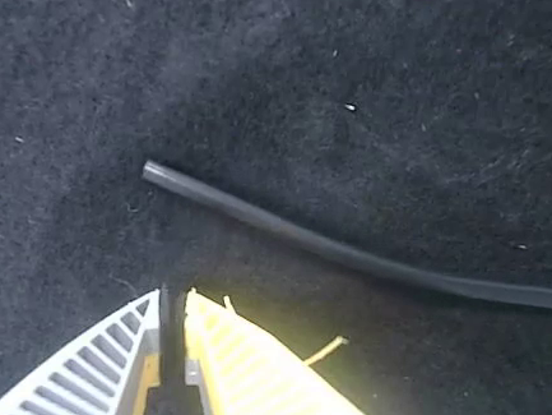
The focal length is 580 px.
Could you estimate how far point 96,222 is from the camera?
0.12 meters

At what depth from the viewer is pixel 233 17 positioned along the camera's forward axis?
0.388 ft

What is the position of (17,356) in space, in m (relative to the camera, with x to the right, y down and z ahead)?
(-0.056, 0.032, 0.120)

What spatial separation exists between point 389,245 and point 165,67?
5.9cm

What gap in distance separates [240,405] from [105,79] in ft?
0.23

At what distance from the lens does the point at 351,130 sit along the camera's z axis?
0.12m

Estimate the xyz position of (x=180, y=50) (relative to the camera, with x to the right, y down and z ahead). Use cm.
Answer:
(-1.9, -3.2, 11.8)

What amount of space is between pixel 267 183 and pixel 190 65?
2.9cm

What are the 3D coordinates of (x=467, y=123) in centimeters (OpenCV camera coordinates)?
(3.9, -1.7, 12.3)

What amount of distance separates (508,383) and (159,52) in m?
0.10

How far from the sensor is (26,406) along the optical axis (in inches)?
3.35

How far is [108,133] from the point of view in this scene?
118mm

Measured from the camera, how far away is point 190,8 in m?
0.12

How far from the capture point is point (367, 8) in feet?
0.39

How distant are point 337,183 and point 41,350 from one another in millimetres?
72

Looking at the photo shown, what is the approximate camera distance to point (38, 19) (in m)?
0.12

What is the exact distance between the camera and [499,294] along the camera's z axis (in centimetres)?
12.5
